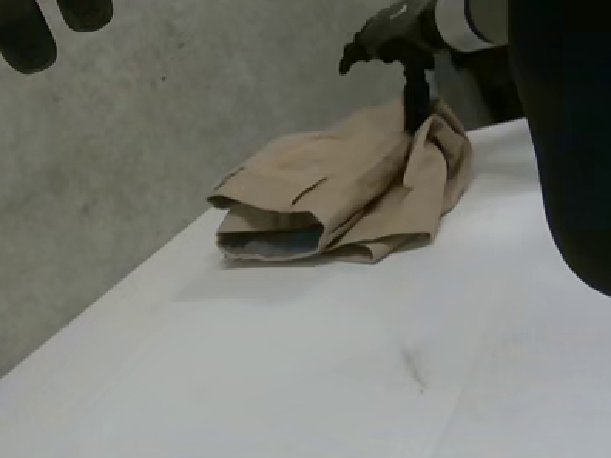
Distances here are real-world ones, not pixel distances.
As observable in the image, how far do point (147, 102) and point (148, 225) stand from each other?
185mm

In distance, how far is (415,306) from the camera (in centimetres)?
43.2

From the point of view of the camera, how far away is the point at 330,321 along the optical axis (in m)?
0.458

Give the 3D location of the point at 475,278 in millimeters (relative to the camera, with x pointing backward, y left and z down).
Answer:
(-431, -118, 34)

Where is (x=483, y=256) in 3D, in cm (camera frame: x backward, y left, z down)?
(-45.3, -13.0, 2.0)

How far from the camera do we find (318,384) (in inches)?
15.44

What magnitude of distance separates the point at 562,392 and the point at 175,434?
0.799 ft

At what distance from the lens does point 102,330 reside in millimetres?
657

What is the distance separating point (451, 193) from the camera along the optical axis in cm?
54.6

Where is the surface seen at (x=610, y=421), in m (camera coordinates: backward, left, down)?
(-0.281, -0.136, 0.086)

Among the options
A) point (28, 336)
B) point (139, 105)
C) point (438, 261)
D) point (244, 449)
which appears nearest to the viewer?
point (244, 449)

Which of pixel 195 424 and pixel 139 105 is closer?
pixel 195 424

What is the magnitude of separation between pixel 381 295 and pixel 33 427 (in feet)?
1.046

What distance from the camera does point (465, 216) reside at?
523 mm

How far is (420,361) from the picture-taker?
37.3 centimetres

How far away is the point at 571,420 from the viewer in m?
0.290

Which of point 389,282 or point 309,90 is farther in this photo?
point 309,90

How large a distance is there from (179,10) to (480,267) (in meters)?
0.718

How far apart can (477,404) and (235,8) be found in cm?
90.8

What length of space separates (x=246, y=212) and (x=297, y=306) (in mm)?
153

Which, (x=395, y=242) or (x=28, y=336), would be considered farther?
(x=28, y=336)

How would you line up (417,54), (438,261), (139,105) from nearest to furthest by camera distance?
(438,261), (417,54), (139,105)

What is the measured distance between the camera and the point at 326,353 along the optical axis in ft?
1.385
